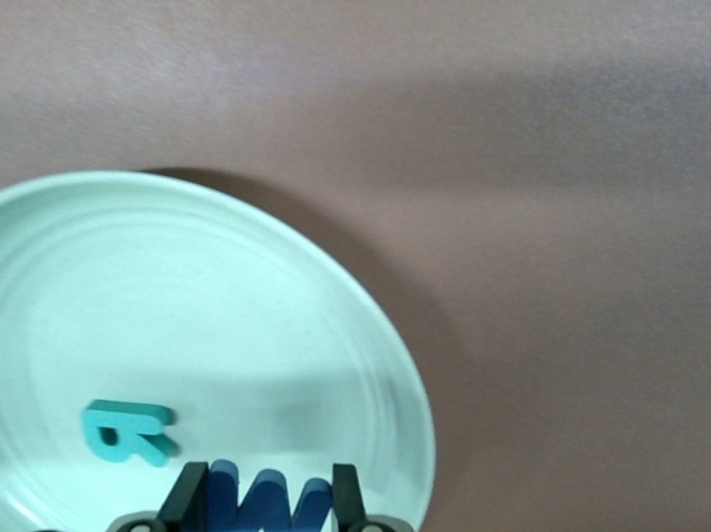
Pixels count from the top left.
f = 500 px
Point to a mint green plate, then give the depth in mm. (36, 297), 188 millimetres
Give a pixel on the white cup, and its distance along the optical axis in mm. I can't find the white cup in this picture.
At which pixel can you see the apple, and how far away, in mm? I can't answer that: there isn't an apple in the photo.
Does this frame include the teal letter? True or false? true
